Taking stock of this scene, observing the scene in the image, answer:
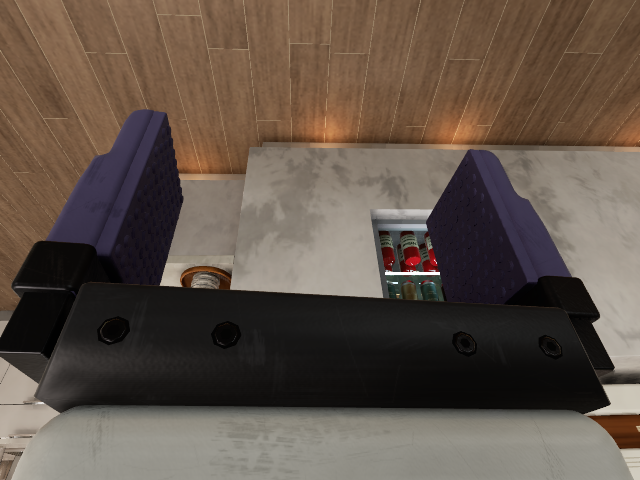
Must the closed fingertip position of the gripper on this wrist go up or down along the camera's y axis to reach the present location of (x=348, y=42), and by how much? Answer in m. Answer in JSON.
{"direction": "up", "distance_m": 0.673}

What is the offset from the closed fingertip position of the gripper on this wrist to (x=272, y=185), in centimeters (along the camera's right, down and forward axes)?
(-17.7, -18.1, 124.6)

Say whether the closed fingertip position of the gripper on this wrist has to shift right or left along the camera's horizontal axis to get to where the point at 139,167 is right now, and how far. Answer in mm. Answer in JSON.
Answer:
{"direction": "left", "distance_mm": 44}

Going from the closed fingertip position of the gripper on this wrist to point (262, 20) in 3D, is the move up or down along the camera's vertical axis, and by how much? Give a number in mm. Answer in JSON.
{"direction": "up", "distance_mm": 712}

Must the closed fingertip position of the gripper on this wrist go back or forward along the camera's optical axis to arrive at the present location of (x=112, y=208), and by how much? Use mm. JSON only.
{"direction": "back", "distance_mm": 46}

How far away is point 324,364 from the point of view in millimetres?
62

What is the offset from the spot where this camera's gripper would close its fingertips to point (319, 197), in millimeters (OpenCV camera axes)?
(-1, -133, 1217)

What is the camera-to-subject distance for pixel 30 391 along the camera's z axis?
7.672 ft

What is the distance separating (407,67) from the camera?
4.497 feet

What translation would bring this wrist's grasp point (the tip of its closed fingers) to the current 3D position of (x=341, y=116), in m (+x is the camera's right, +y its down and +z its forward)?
(0.090, -0.490, 1.397)

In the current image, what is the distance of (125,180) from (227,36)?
138.9cm

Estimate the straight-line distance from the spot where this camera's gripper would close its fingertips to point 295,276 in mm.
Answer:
1015

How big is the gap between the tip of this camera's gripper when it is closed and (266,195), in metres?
1.236

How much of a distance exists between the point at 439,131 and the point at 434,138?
0.126 feet

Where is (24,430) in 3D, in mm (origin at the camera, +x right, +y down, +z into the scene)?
(-1772, 1142, 2203)

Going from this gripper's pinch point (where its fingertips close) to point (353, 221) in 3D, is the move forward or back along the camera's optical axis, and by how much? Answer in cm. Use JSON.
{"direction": "forward", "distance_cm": 115.1}

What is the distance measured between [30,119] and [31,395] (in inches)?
71.32

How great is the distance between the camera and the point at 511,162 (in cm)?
151.3

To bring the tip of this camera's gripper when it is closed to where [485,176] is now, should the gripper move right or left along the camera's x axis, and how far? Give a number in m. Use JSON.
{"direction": "right", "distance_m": 0.052}

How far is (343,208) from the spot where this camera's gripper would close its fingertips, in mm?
1194
